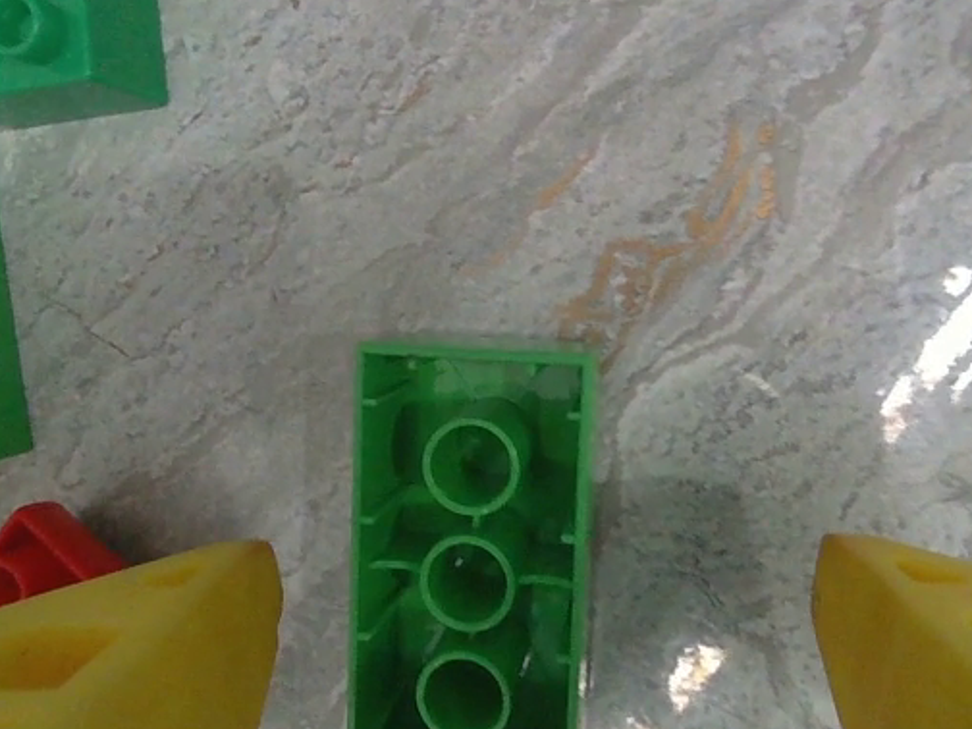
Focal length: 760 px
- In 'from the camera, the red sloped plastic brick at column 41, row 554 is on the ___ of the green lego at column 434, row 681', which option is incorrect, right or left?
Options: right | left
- right
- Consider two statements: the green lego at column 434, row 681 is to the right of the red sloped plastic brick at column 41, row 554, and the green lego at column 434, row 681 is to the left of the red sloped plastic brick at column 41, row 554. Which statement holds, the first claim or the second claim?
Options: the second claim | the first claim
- the first claim
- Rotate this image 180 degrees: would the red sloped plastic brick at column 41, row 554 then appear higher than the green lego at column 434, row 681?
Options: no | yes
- no
